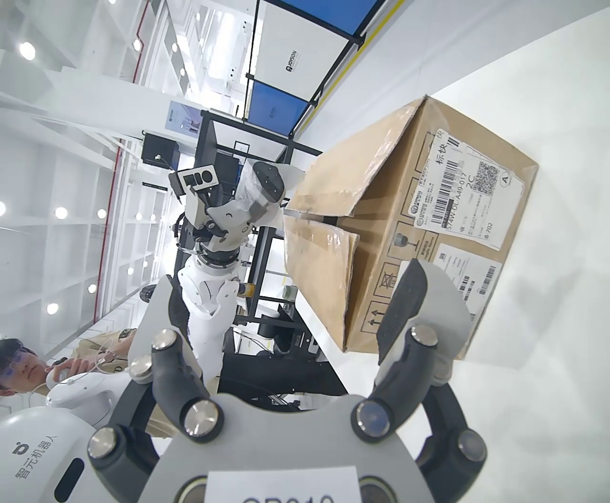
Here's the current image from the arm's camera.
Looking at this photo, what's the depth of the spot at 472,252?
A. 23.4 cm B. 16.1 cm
A.
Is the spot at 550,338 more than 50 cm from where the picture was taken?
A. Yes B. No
B.
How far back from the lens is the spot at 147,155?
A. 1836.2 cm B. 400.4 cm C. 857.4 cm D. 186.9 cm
B.
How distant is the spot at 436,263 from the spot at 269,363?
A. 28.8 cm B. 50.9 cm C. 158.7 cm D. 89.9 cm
D.
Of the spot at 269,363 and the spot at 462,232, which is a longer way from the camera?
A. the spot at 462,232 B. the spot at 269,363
B.
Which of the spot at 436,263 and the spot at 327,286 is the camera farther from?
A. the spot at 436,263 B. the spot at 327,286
B.
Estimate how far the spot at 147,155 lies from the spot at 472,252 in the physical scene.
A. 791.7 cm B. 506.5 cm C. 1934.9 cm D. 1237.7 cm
B.
